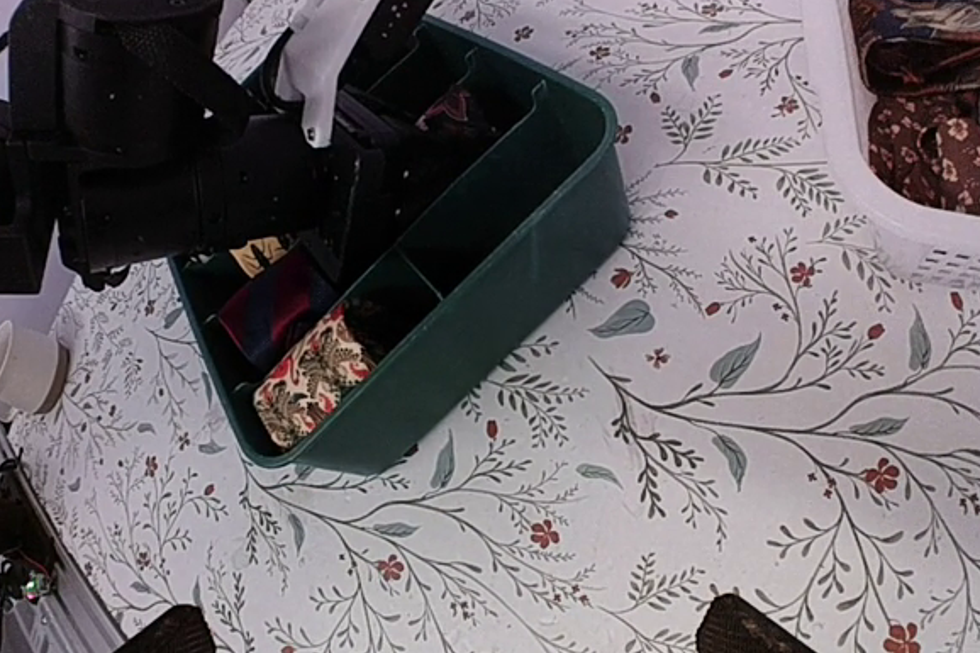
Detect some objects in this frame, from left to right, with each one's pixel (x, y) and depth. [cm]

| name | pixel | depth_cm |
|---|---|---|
| folded dark cloth | [268, 316] | 29.4 |
| folded patterned cloth | [309, 384] | 26.3 |
| green plastic organizer box | [523, 111] | 30.7 |

